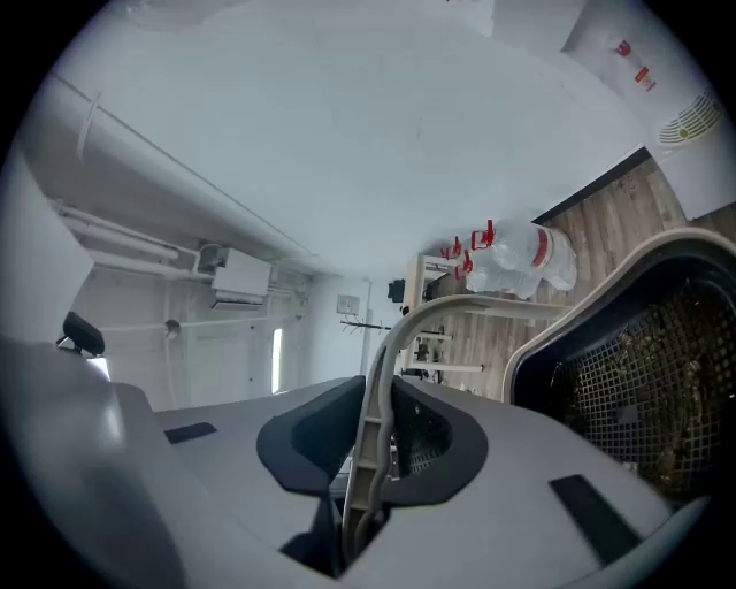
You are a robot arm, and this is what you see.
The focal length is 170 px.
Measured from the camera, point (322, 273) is 332.5 centimetres away.
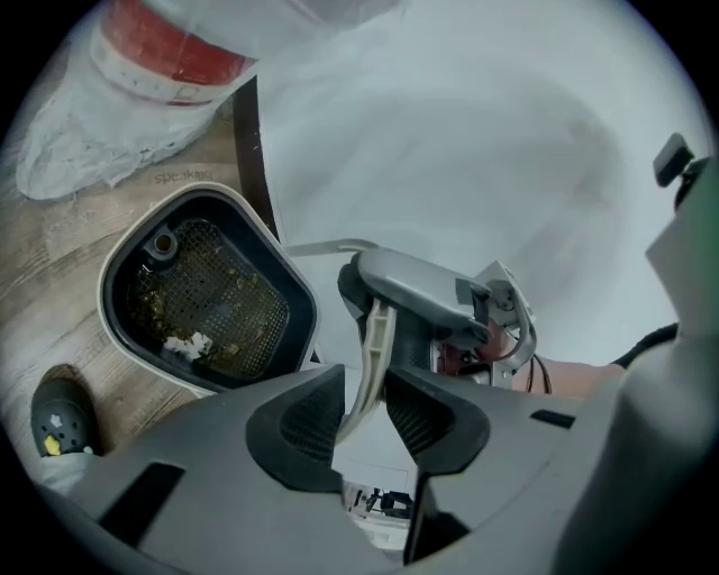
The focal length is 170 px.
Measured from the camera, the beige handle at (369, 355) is 9.1 centimetres away.
